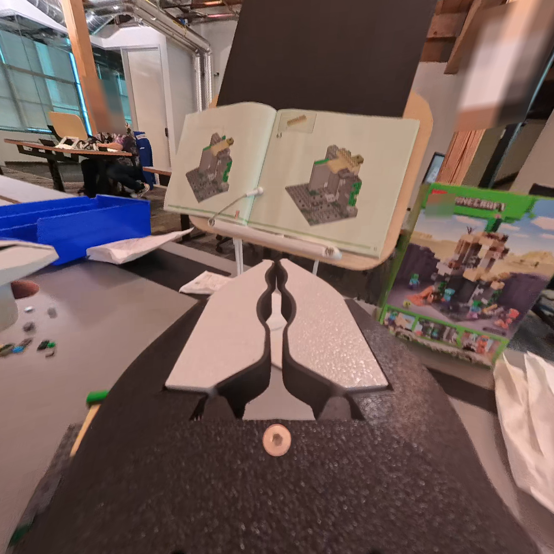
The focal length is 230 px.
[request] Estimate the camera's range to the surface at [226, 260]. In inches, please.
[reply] 25.5 inches
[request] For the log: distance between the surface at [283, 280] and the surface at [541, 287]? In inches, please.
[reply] 17.3 inches
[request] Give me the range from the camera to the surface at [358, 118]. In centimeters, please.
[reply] 31.0 centimeters
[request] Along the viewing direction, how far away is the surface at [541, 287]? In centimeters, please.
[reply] 33.5 centimeters
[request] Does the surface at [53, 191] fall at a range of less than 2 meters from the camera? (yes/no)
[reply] Yes
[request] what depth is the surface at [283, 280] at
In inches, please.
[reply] 4.4 inches
